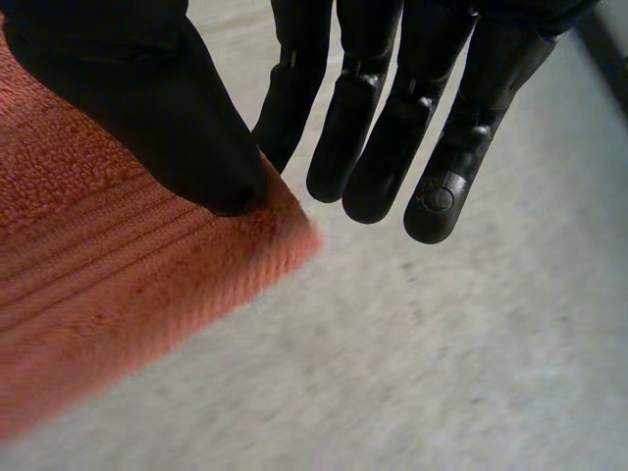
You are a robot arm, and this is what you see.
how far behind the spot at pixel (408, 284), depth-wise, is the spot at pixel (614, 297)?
It's 4.9 in farther away.
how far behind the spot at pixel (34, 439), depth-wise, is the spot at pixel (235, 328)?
It's 4.5 in farther away.
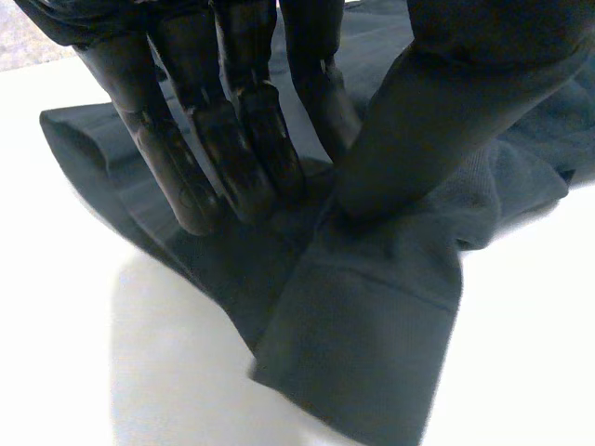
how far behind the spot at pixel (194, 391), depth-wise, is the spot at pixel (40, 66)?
It's 13.3 in farther away.
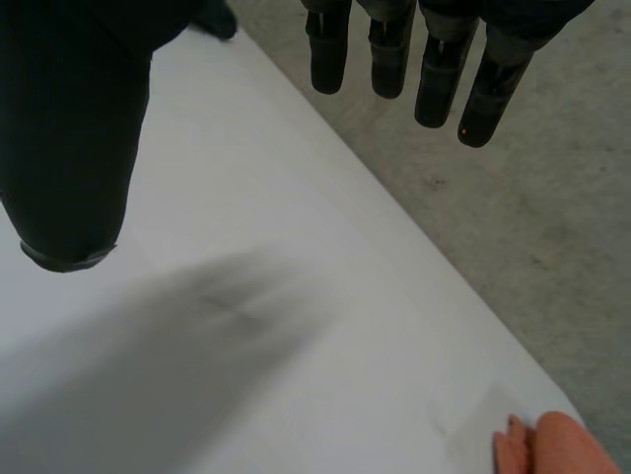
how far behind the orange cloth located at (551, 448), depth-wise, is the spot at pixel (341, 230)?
It's 4.4 in farther away.
